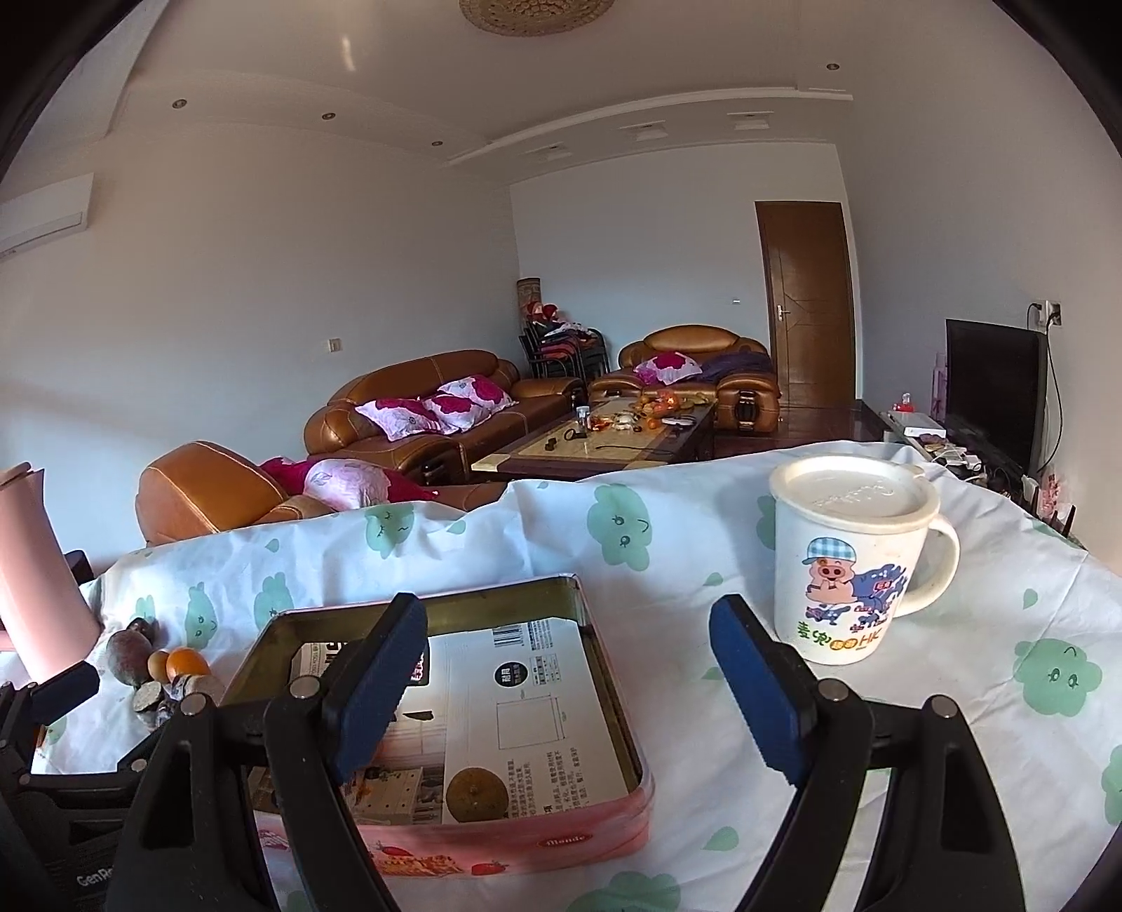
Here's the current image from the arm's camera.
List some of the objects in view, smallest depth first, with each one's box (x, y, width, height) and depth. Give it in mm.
1. white cartoon mug: [770, 455, 190, 210], 160 mm
2. pink floral pillow: [303, 458, 133, 53], 1256 mm
3. wooden coffee table: [471, 397, 244, 84], 1761 mm
4. brown leather sofa: [304, 350, 280, 135], 2280 mm
5. pink floral pillow: [356, 398, 86, 43], 2319 mm
6. pink floral pillow: [422, 393, 68, 41], 2651 mm
7. brown leather sofa: [588, 325, 192, 108], 3041 mm
8. pink floral pillow: [437, 375, 78, 40], 3088 mm
9. brown wooden door: [756, 202, 100, 205], 3306 mm
10. pink floral pillow: [634, 352, 68, 33], 3437 mm

